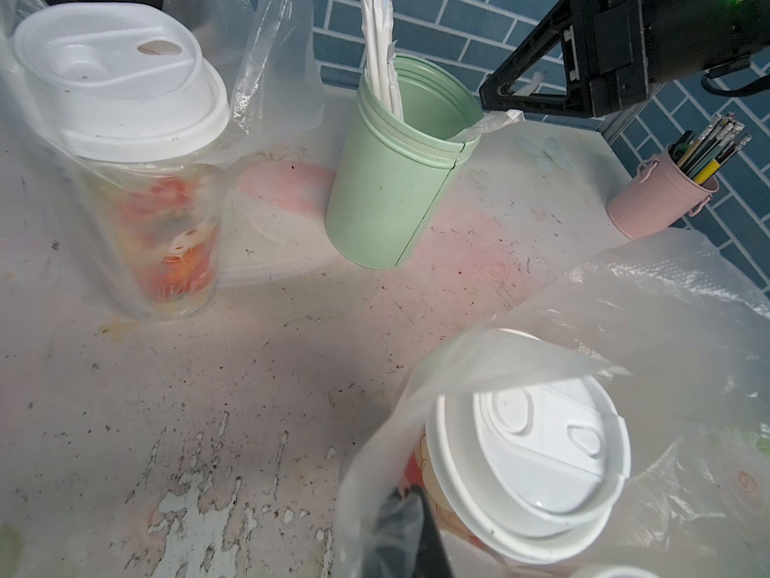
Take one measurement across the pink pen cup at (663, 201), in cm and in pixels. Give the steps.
Real span ≈ 8.9 cm
Edges: (635, 177), (681, 216)
Apparent span = √((681 - 635)² + (216 - 177)²) = 60 px
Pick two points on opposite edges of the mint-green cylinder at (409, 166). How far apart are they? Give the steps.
Real span ≈ 9.7 cm
Edges: (344, 149), (452, 178)
Apparent span = √((452 - 344)² + (178 - 149)²) = 112 px
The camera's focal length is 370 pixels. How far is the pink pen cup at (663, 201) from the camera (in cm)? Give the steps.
Depth = focal length × real span / apparent span = 370 × 8.9 / 60 = 54.9 cm
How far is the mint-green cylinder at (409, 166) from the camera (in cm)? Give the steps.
Depth = focal length × real span / apparent span = 370 × 9.7 / 112 = 32.0 cm
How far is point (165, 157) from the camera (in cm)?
17.2
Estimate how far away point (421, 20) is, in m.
0.528
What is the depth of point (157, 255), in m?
0.221
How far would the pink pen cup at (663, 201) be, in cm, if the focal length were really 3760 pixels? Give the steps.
Depth = focal length × real span / apparent span = 3760 × 8.9 / 60 = 557.7 cm
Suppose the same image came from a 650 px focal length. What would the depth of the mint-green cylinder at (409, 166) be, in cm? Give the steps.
Depth = focal length × real span / apparent span = 650 × 9.7 / 112 = 56.3 cm
